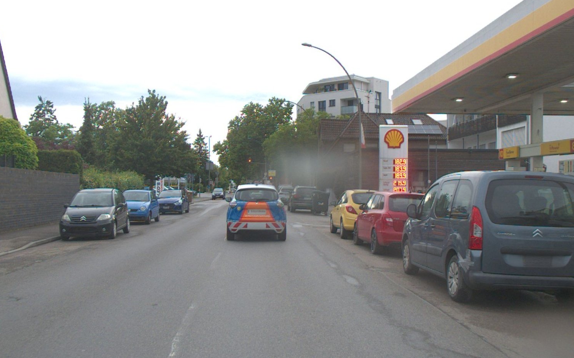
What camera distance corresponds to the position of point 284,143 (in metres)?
72.7

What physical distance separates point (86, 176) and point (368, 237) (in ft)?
59.5

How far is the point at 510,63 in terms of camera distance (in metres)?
19.8

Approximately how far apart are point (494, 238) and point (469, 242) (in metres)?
0.35

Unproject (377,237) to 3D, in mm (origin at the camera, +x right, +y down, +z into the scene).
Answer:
(2117, 1303, 14613)

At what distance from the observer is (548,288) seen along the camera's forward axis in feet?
26.4

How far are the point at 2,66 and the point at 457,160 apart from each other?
98.3 ft

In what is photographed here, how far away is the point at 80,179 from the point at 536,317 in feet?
78.3

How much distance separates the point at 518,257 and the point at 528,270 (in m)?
0.20

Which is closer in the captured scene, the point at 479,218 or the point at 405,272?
the point at 479,218

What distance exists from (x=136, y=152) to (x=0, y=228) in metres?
30.8

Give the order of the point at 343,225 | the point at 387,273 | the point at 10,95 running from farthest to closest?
the point at 10,95 > the point at 343,225 > the point at 387,273

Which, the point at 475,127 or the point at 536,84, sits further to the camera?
the point at 475,127

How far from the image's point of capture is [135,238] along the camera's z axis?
19.0 metres

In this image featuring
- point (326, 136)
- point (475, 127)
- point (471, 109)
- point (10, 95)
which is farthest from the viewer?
point (326, 136)

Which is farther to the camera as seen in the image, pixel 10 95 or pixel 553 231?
pixel 10 95

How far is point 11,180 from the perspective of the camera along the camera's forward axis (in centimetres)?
1986

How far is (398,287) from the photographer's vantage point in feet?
31.4

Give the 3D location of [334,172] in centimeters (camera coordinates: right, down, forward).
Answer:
(454, -59, 5881)

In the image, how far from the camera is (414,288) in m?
9.45

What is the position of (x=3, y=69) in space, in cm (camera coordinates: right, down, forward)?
(-1831, -678, 3952)

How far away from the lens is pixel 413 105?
29.4 metres

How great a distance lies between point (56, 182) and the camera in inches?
963
